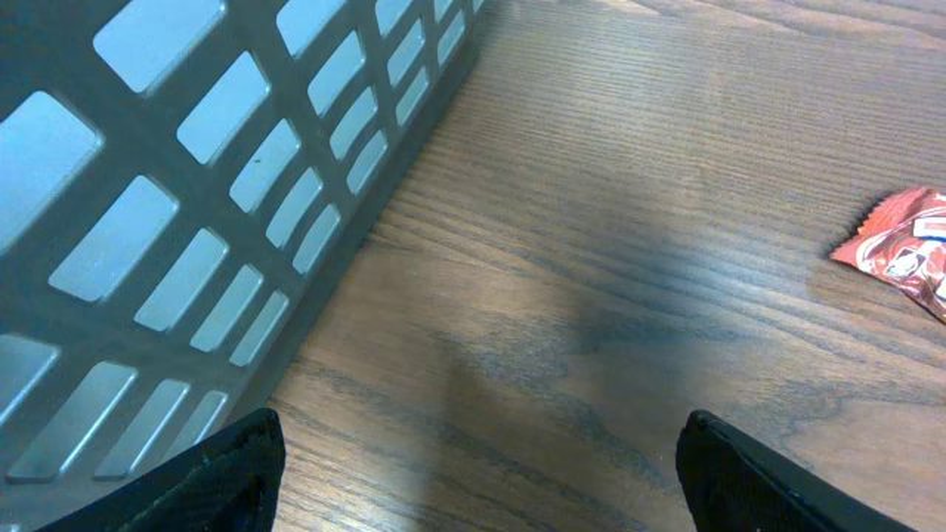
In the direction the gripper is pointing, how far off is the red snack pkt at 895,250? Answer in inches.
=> Still 4.2 inches.
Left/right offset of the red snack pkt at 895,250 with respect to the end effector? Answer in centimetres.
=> 17.1 centimetres right.
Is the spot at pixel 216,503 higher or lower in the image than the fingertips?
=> The spot at pixel 216,503 is lower in the image.
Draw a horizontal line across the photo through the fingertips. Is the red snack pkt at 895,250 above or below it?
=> The red snack pkt at 895,250 appears above the fingertips in the photo.
